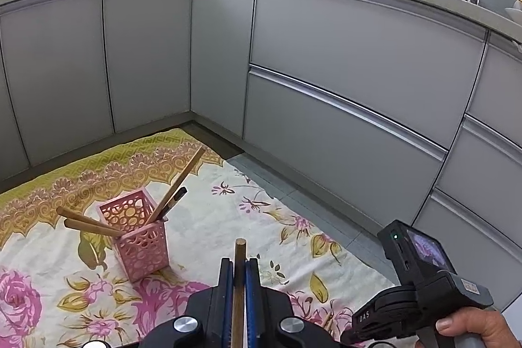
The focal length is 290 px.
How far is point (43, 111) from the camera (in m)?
0.89
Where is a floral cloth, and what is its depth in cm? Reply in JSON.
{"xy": [45, 289], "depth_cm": 35.1}
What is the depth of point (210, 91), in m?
1.23
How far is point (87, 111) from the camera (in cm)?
103.2
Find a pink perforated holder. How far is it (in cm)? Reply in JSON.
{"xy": [142, 249], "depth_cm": 36.6}
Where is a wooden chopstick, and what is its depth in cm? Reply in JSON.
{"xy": [171, 193], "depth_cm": 32.0}
